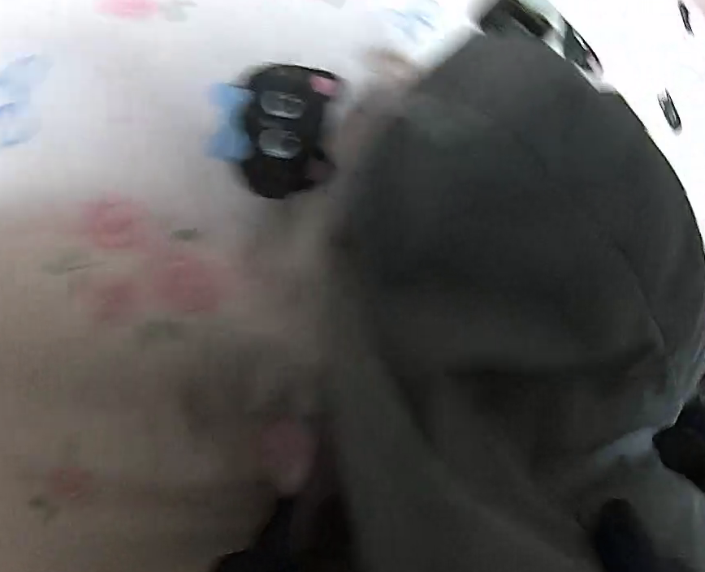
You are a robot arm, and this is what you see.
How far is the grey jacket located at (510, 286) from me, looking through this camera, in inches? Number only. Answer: 3.9
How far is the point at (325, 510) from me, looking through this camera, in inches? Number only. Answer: 3.5
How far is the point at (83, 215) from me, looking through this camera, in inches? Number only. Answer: 3.0
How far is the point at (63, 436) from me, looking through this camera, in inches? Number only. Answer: 2.8
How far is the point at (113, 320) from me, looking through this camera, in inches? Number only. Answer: 3.0
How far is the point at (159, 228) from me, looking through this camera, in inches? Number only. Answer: 3.3
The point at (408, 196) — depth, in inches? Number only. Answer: 4.0
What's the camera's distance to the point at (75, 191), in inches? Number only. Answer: 3.0
